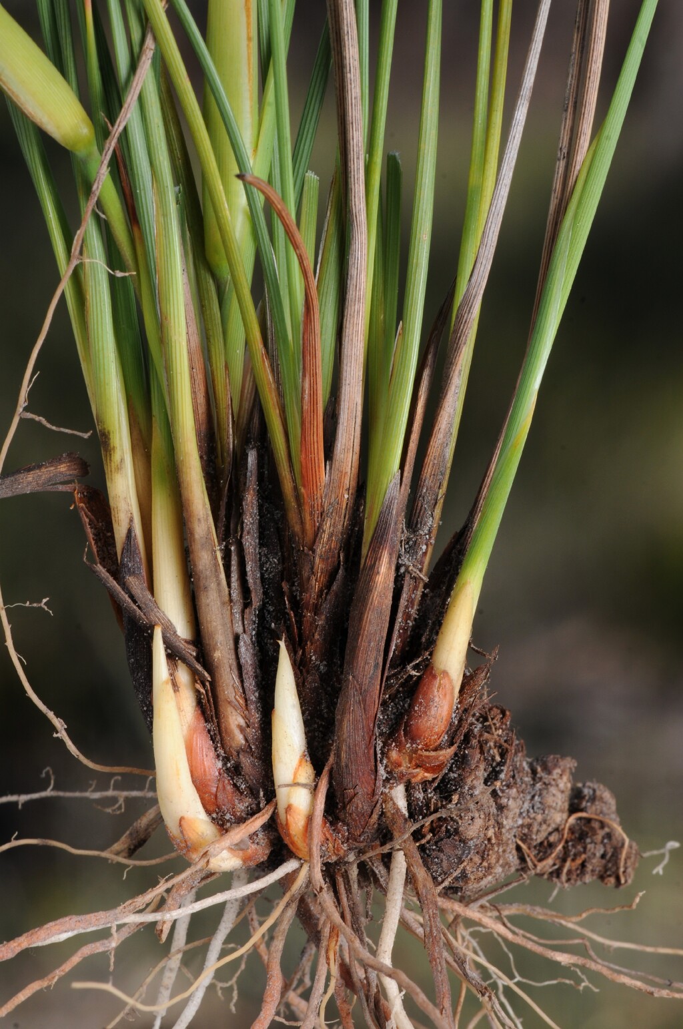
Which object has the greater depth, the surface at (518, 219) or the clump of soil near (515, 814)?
surface at (518, 219)
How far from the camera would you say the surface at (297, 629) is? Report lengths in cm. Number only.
9.4
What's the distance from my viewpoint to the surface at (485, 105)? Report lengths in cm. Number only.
9.1
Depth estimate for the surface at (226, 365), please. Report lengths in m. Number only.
0.095
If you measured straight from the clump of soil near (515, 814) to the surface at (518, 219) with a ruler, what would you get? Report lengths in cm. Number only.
8.8
